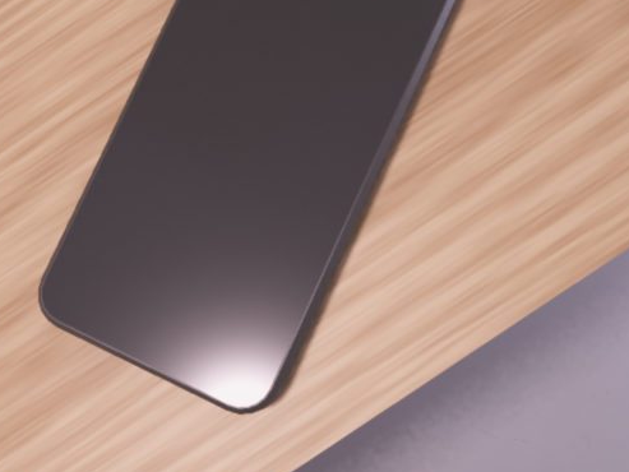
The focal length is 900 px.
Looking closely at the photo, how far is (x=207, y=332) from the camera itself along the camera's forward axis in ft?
0.750

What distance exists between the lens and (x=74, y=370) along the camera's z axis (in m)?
0.243

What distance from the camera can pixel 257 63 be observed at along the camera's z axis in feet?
0.768

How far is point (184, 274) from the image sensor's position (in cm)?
23.1

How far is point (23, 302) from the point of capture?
247 mm

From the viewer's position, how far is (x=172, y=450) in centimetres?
23.5

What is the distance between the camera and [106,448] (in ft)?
0.783

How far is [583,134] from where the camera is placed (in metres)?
0.225

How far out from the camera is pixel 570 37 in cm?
22.8
